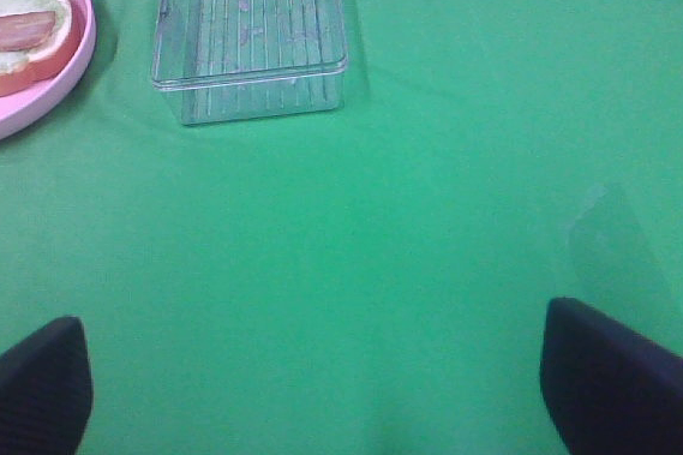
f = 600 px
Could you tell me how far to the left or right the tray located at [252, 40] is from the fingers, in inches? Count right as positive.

-1.4

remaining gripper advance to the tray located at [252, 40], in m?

0.389

